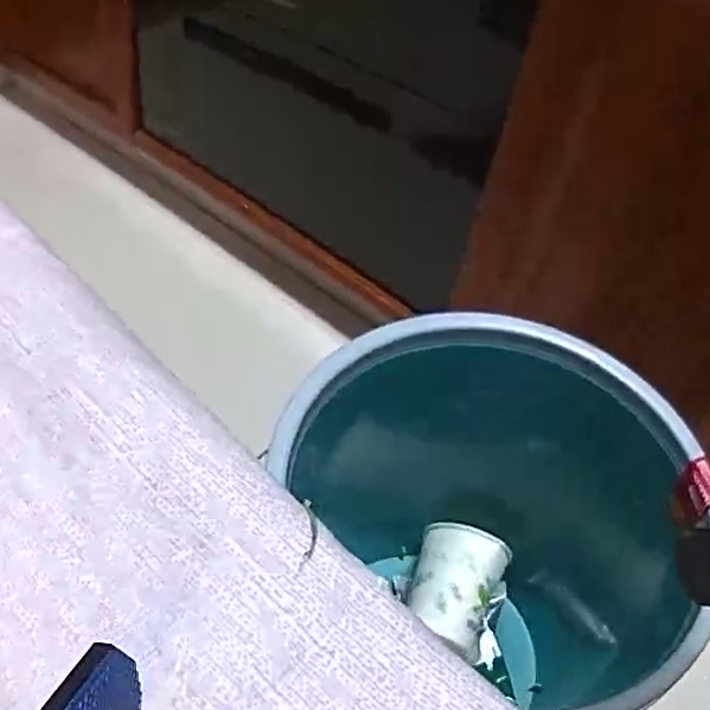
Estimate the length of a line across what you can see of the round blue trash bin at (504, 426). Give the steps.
Physical span ≈ 23.2 cm
Edges: (360, 338), (698, 653)
Apparent span = √((698 - 360)² + (653 - 338)²) = 462 px
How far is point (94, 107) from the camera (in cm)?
99.6
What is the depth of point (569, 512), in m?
0.49
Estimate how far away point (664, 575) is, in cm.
40.3
